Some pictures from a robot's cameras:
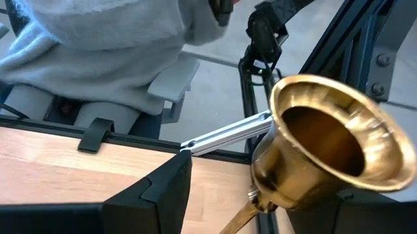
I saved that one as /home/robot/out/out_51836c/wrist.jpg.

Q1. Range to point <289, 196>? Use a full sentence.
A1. Point <289, 196> has a depth from the camera of 6.6 cm.

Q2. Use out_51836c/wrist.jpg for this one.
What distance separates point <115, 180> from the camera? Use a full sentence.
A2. From where the picture was taken, point <115, 180> is about 27.4 cm away.

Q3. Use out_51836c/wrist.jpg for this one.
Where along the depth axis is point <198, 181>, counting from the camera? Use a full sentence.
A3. The distance from the camera to point <198, 181> comes out to 30.2 cm.

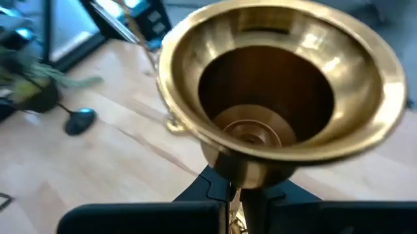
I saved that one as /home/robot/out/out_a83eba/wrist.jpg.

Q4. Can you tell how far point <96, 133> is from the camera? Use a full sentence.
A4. The distance between the lens and point <96, 133> is 41.7 cm.

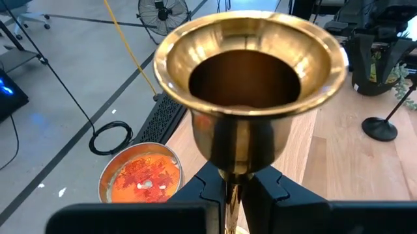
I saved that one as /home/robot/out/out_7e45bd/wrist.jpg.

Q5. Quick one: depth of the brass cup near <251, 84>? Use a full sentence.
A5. The z-distance from the camera to the brass cup near <251, 84> is 8.5 cm.

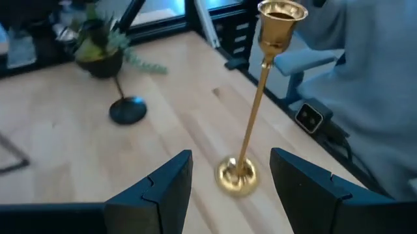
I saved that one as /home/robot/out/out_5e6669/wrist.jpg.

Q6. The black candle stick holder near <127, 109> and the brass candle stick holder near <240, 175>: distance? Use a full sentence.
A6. The Euclidean distance from the black candle stick holder near <127, 109> to the brass candle stick holder near <240, 175> measures 23.5 cm.

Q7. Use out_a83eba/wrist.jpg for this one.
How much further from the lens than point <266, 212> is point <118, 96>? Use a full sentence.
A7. Taking point <266, 212> as the reference, point <118, 96> is farther away by 41.3 cm.

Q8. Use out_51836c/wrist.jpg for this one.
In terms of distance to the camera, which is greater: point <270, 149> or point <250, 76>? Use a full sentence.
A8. Of the two, point <270, 149> and point <250, 76>, the farther is point <250, 76>.

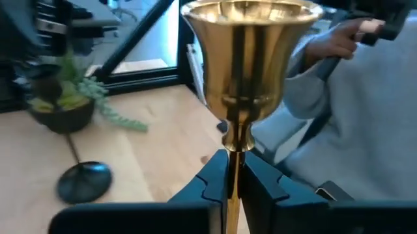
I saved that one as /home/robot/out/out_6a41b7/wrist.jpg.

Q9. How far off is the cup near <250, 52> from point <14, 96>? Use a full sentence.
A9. The straight-line distance between point <14, 96> and the cup near <250, 52> is 50.7 cm.

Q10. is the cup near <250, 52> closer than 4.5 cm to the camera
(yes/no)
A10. no

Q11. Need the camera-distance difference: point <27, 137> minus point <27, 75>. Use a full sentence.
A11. The range offset of point <27, 137> beyond point <27, 75> is 15.2 cm.

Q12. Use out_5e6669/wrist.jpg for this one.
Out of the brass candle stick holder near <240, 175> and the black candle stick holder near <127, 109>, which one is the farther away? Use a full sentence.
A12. For the brass candle stick holder near <240, 175> versus the black candle stick holder near <127, 109>, the deeper object is the black candle stick holder.

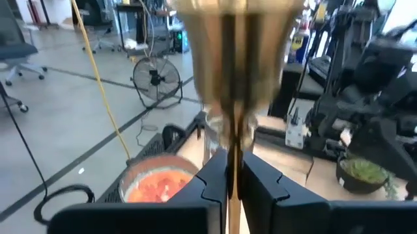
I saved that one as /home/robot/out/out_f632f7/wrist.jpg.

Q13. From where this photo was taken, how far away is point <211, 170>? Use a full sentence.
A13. Point <211, 170> has a depth from the camera of 7.9 cm.

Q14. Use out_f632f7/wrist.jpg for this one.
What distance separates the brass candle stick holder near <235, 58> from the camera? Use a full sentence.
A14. The photo places the brass candle stick holder near <235, 58> at a depth of 7.1 cm.

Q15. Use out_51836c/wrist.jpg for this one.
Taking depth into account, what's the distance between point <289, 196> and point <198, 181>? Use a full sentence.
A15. The estimated distance from point <198, 181> to point <289, 196> is 24.7 cm.

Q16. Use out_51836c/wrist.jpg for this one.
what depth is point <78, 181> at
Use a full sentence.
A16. Point <78, 181> has a depth from the camera of 26.2 cm.

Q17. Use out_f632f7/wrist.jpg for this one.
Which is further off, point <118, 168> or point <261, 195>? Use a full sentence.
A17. In terms of distance to the camera, between point <118, 168> and point <261, 195> the larger belongs to point <118, 168>.

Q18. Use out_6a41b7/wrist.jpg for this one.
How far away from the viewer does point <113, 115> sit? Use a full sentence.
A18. Point <113, 115> is at a depth of 39.7 cm.

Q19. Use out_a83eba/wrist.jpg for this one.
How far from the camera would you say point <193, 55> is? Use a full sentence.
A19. Seen from the camera, point <193, 55> lies at a depth of 6.8 cm.

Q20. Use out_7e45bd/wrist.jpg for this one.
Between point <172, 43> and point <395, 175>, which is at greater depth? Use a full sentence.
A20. Of the pair point <172, 43> and point <395, 175>, the one farther out is point <395, 175>.

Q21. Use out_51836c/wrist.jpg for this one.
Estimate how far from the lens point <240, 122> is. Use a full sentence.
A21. Seen from the camera, point <240, 122> lies at a depth of 29.2 cm.

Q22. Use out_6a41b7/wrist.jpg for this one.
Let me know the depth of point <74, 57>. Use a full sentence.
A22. The estimated depth of point <74, 57> from the camera is 35.4 cm.

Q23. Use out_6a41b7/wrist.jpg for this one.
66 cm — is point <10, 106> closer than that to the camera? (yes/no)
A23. yes

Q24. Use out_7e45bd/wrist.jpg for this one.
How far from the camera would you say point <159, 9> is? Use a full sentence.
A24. Point <159, 9> is at a depth of 236.1 cm.

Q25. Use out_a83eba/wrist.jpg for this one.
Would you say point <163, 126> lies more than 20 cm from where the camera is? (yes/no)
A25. yes

